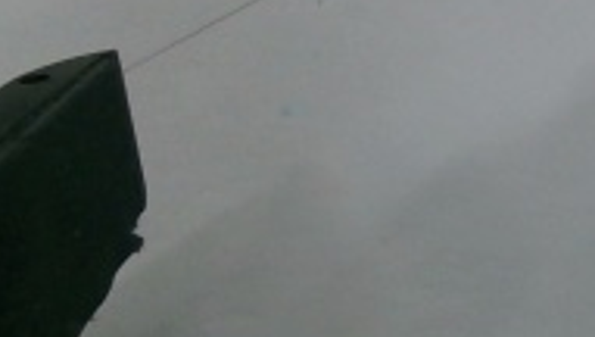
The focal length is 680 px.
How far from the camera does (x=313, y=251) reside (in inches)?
4.93

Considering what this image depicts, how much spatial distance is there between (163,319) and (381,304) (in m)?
0.037

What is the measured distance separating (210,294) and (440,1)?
75mm

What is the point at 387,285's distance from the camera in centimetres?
12.2

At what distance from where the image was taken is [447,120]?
0.433 feet

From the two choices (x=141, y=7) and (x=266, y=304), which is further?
(x=141, y=7)

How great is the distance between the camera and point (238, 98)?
136mm

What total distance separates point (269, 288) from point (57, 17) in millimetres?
69

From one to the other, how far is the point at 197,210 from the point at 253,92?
2.5cm

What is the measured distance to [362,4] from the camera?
0.141 metres

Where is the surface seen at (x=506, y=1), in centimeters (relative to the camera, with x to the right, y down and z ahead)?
(4.5, -3.6, 14.0)

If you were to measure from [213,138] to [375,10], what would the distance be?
42 mm

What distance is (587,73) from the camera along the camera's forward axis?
0.133 meters

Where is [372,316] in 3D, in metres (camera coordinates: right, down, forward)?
(0.014, 0.026, 0.121)

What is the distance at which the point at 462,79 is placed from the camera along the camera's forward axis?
0.441ft

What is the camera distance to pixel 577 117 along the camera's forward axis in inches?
5.14

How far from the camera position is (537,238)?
123 mm

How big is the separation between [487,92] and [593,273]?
41mm

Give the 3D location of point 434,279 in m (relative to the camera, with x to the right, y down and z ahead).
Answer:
(0.025, 0.020, 0.122)
